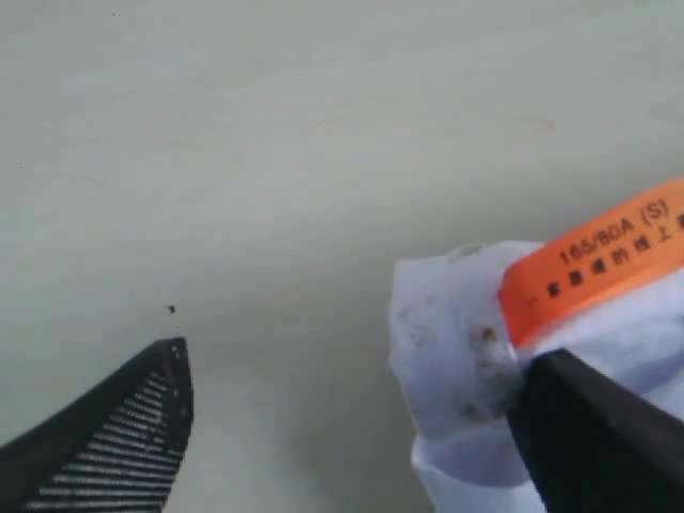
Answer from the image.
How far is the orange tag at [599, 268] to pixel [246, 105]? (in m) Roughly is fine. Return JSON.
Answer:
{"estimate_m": 0.19}
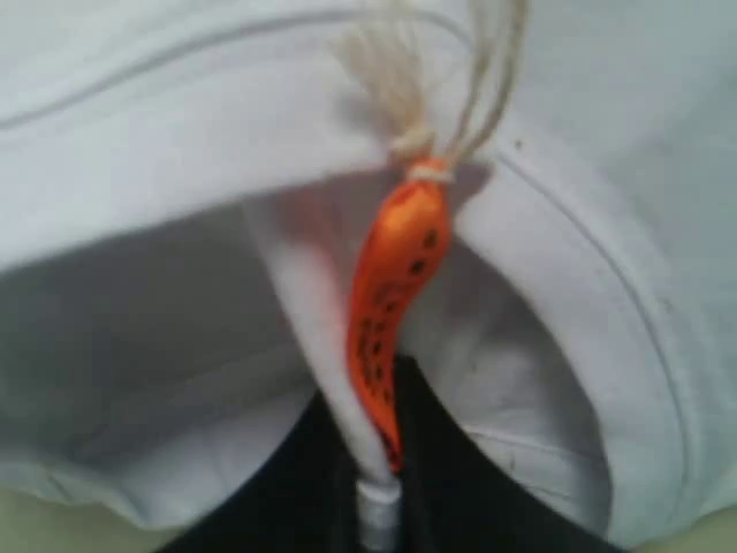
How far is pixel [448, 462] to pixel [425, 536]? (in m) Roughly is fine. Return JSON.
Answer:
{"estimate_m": 0.02}
